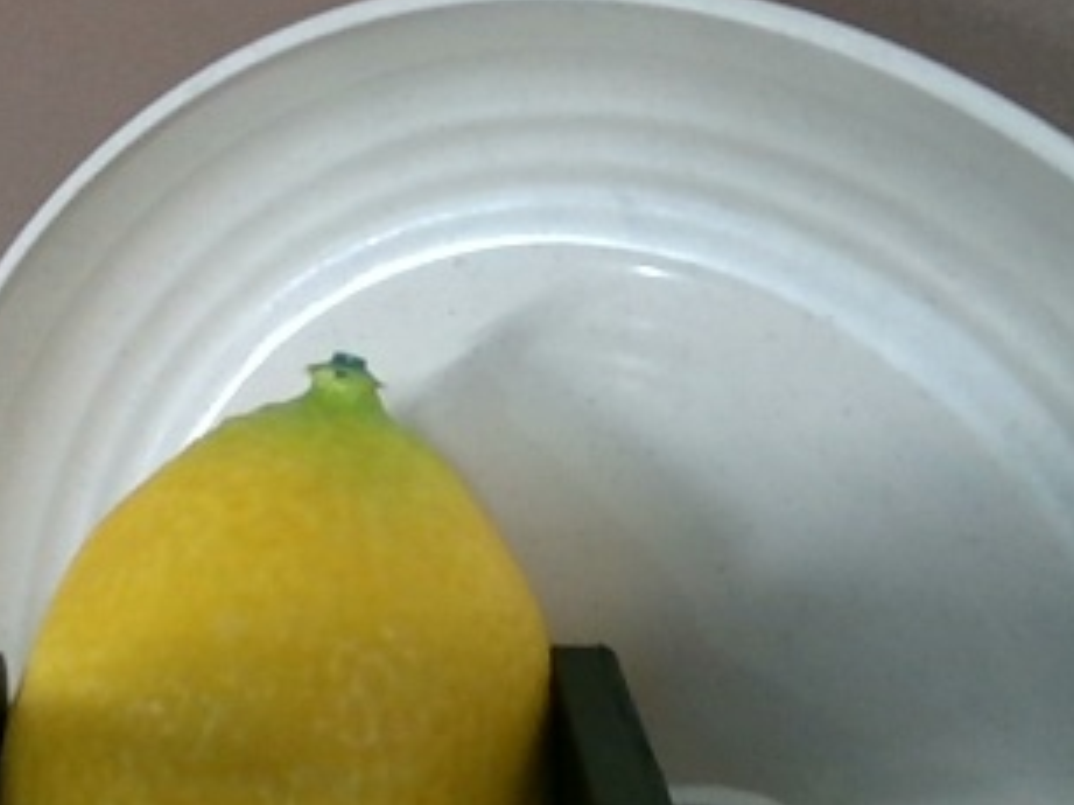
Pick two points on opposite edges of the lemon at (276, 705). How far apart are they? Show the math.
True size ~ 5.5 cm
Edge pixels: (15, 705), (547, 705)
Size in pixels = 547 - 15 = 532 px
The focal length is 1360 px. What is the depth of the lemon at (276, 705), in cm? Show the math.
Distance from the camera = focal length * true size / size in pixels = 1360 * 5.5 / 532 = 14.1 cm
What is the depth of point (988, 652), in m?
0.143
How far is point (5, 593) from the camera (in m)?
0.202
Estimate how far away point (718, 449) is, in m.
0.160
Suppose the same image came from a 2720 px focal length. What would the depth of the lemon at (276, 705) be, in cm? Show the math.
Distance from the camera = focal length * true size / size in pixels = 2720 * 5.5 / 532 = 28.1 cm
